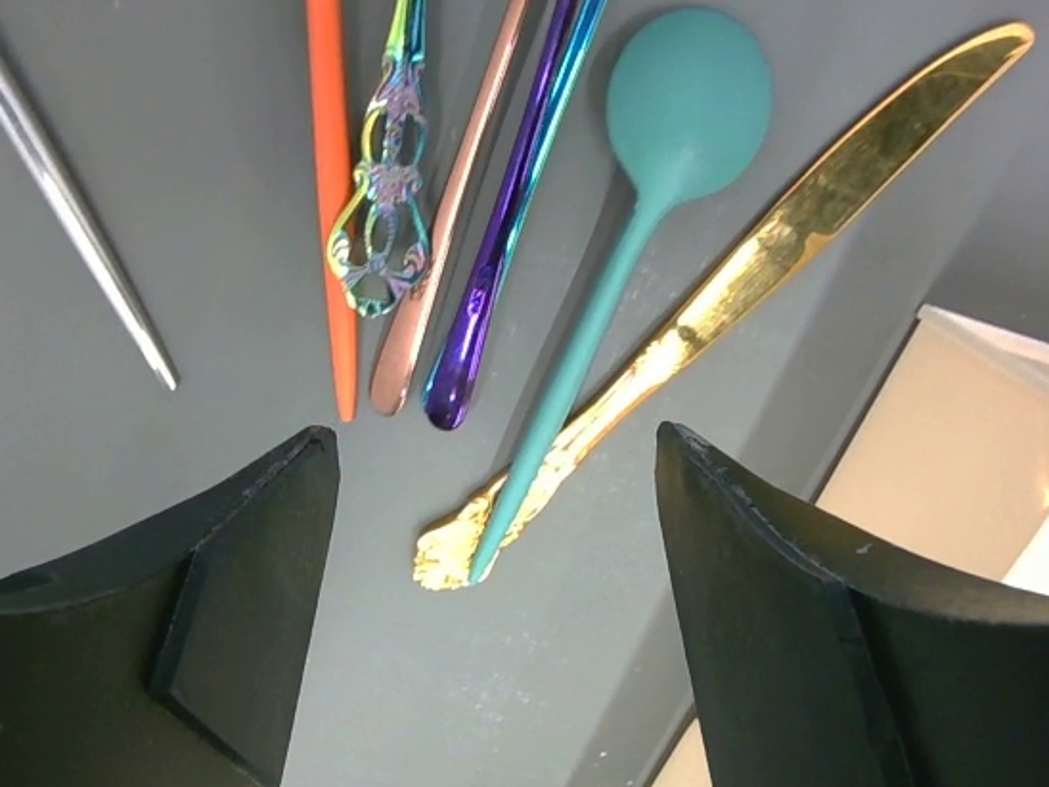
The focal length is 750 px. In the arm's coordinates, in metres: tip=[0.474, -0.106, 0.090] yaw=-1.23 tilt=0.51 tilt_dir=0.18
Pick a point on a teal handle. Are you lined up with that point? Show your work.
Teal handle: pixel (561, 393)
Where the gripper would land: (476, 337)
Offset right in the image ≈ 0.024 m
Offset up in the image ≈ -0.017 m
Image right, in the arm's axes = (cos(yaw), sin(yaw)) = (cos(-1.23), sin(-1.23)) = (0.334, -0.942)
Image up, in the arm's axes = (-sin(yaw), cos(yaw)) = (0.942, 0.334)
Move = offset right * image right + offset up * image up = 0.024 * (0.334, -0.942) + (-0.017) * (0.942, 0.334) = (-0.008, -0.028) m
Target = tip + move = (0.474, -0.106) + (-0.008, -0.028) = (0.466, -0.134) m
Distance to move = sqrt((-0.008)^2 + (-0.028)^2) = 0.029 m
Lined up (within 0.02 m)? 0.029 >= 0.02, so no
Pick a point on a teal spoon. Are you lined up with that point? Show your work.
Teal spoon: pixel (690, 96)
Where the gripper would land: (476, 337)
Offset right in the image ≈ 0.052 m
Offset up in the image ≈ 0.062 m
Image right, in the arm's axes = (cos(yaw), sin(yaw)) = (cos(-1.23), sin(-1.23)) = (0.334, -0.942)
Image up, in the arm's axes = (-sin(yaw), cos(yaw)) = (0.942, 0.334)
Move = offset right * image right + offset up * image up = 0.052 * (0.334, -0.942) + 0.062 * (0.942, 0.334) = (0.076, -0.028) m
Target = tip + move = (0.474, -0.106) + (0.076, -0.028) = (0.550, -0.134) m
Distance to move = sqrt(0.076^2 + (-0.028)^2) = 0.081 m
Lined up (within 0.02 m)? 0.081 >= 0.02, so no
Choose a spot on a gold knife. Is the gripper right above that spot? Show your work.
Gold knife: pixel (902, 125)
Where the gripper would land: (476, 337)
Offset right in the image ≈ 0.111 m
Offset up in the image ≈ 0.054 m
Image right, in the arm's axes = (cos(yaw), sin(yaw)) = (cos(-1.23), sin(-1.23)) = (0.334, -0.942)
Image up, in the arm's axes = (-sin(yaw), cos(yaw)) = (0.942, 0.334)
Move = offset right * image right + offset up * image up = 0.111 * (0.334, -0.942) + 0.054 * (0.942, 0.334) = (0.088, -0.087) m
Target = tip + move = (0.474, -0.106) + (0.088, -0.087) = (0.562, -0.193) m
Distance to move = sqrt(0.088^2 + (-0.087)^2) = 0.124 m
Lined up (within 0.02 m)? 0.124 >= 0.02, so no
